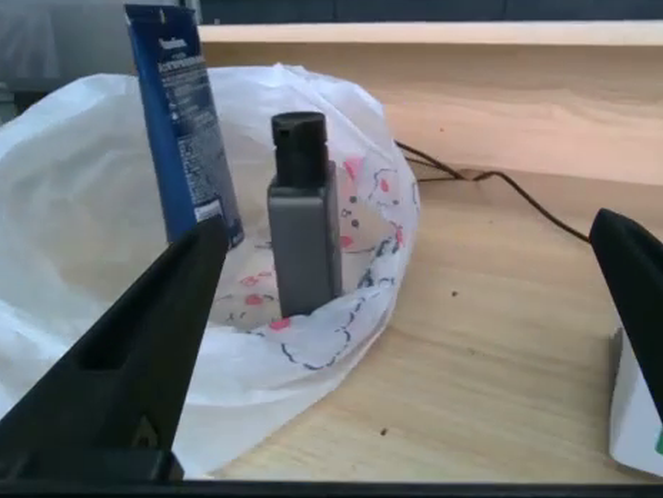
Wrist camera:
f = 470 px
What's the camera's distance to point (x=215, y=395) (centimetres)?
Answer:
25.1 centimetres
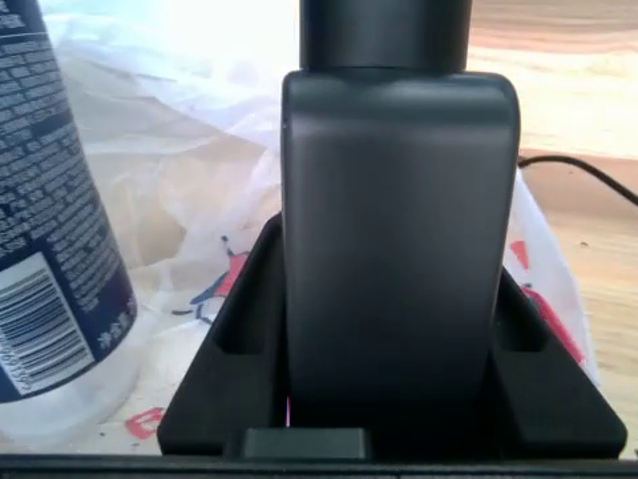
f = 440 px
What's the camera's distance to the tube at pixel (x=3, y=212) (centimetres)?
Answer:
11.0 centimetres
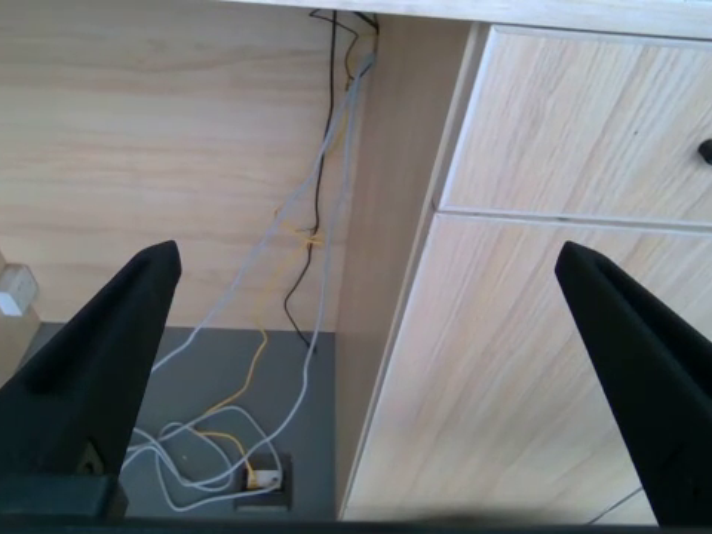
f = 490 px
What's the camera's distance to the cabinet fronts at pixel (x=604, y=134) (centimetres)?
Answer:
30.3 centimetres
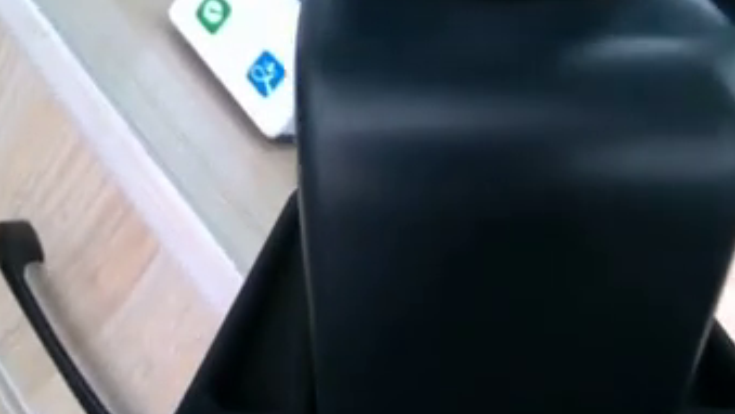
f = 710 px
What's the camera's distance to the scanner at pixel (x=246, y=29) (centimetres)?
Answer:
33.4 centimetres
